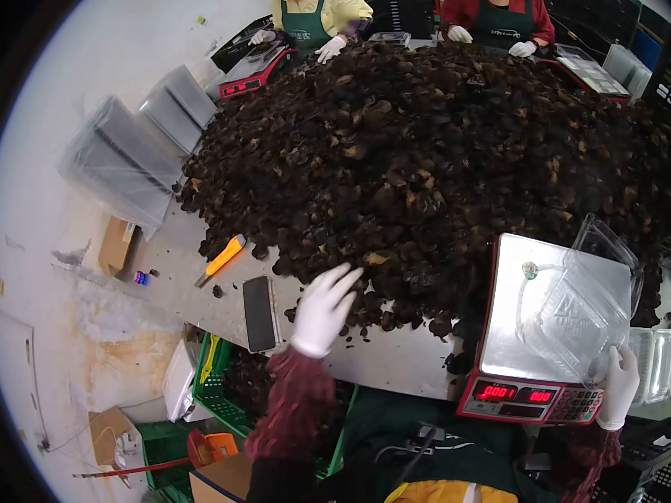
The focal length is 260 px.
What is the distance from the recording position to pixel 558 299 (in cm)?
27.7

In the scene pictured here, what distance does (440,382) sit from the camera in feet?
1.267

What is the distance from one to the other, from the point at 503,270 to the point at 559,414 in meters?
0.298

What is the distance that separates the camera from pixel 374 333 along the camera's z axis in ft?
1.512

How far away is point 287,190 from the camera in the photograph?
552 mm

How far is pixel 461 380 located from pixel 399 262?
247 millimetres

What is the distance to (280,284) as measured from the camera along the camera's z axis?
1.864ft

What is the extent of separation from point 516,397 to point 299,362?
34.7 cm

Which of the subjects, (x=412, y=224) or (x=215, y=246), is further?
(x=215, y=246)

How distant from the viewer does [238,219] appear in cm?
63.9

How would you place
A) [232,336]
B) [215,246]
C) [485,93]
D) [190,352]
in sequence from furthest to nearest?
[190,352] → [215,246] → [232,336] → [485,93]

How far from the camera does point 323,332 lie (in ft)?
1.152

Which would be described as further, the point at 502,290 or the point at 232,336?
the point at 232,336

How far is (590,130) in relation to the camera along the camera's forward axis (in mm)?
282

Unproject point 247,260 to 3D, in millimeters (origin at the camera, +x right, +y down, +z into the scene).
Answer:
(-218, 20, 612)

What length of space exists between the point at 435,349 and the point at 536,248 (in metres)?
0.251

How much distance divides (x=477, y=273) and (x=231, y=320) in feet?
1.795

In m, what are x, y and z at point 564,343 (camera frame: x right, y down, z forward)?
(0.333, 0.136, 0.250)

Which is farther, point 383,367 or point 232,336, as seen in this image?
point 232,336

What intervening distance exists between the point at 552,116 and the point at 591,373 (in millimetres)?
487

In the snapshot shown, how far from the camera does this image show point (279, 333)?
0.515 meters

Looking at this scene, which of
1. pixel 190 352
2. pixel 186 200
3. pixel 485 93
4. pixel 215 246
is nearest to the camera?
pixel 485 93

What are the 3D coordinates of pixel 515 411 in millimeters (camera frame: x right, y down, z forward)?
(284, 265, 283)
